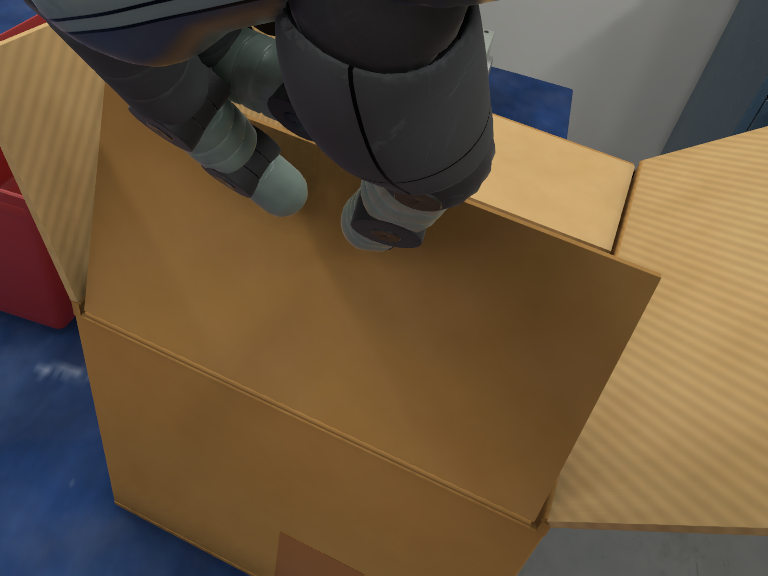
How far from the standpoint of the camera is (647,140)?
2.006 m

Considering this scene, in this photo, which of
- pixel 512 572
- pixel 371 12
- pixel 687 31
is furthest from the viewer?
pixel 687 31

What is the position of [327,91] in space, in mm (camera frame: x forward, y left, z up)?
(106, 9, 31)

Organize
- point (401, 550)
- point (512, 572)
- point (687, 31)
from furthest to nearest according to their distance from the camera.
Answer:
1. point (687, 31)
2. point (401, 550)
3. point (512, 572)

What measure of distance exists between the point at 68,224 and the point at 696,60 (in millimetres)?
1919

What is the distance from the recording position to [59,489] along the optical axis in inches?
16.44

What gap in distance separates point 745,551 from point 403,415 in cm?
145.2

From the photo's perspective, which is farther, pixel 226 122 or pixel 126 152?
pixel 126 152

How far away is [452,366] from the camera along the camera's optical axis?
0.810ft

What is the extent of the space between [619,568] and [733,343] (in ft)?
3.989

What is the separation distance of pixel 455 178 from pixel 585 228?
0.282 meters

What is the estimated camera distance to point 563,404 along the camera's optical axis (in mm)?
238

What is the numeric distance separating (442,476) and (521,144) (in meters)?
0.272

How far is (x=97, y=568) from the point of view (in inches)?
15.27

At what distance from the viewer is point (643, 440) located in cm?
26.4

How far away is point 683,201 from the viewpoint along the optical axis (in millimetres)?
397

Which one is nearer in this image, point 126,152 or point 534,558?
point 126,152

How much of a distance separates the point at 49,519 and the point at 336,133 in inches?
15.05

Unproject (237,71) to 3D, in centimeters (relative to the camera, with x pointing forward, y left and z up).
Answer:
(18.7, 4.0, 6.0)

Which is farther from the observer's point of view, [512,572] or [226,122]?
[512,572]

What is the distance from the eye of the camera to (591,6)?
1.812m

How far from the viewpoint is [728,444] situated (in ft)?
0.802

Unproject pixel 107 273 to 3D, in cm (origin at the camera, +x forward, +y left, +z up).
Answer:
(28.5, 11.6, 0.6)
